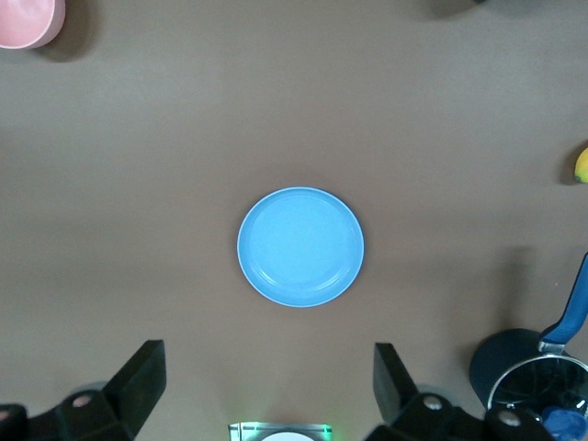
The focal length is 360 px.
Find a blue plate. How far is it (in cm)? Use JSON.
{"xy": [300, 246], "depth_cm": 58.1}
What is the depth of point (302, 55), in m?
0.511
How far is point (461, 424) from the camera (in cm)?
10.1
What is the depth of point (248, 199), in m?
0.569
